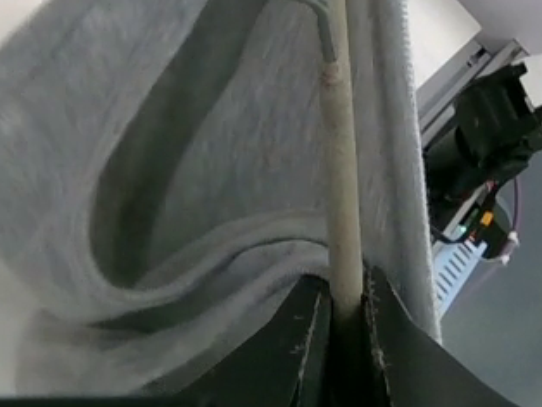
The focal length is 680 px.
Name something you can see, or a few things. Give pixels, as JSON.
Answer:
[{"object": "fabric", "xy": [126, 128]}]

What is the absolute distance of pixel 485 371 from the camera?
24.05 inches

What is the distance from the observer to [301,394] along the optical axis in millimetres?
81

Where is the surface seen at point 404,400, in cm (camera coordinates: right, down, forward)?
(1.5, 2.2, 7.5)

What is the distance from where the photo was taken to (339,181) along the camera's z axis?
0.121 m

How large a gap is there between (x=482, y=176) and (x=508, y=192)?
13.6 centimetres

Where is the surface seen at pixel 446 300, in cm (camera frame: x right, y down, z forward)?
(16.5, 9.2, 62.4)

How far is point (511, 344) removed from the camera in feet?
2.099

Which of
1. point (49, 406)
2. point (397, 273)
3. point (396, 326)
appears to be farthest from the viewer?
point (397, 273)

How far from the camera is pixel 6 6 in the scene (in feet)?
1.845

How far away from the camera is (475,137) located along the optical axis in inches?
23.13

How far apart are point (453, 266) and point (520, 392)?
5.28 inches

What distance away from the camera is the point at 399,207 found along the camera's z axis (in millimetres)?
137

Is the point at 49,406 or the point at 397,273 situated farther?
the point at 397,273

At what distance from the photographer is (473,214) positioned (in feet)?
2.245

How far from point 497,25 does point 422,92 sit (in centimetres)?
20.6

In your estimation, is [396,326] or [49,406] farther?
[396,326]

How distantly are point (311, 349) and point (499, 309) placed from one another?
0.605 meters
